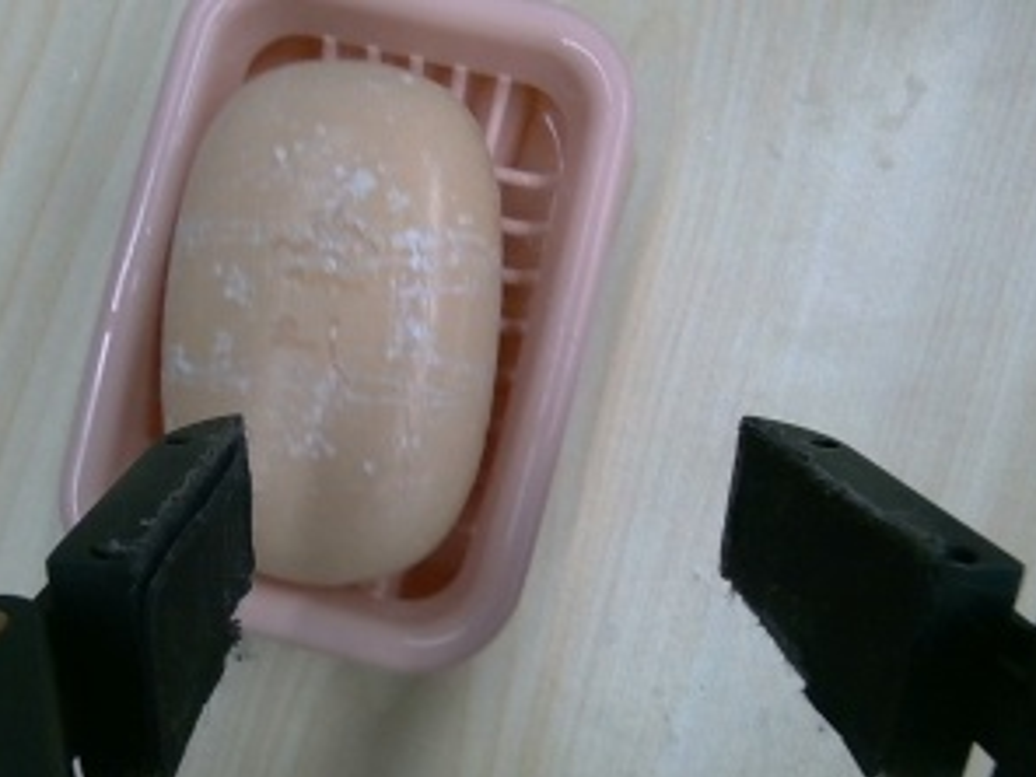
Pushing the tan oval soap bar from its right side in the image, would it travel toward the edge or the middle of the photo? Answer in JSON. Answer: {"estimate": "the edge"}
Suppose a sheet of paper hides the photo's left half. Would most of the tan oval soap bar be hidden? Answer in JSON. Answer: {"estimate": "yes"}
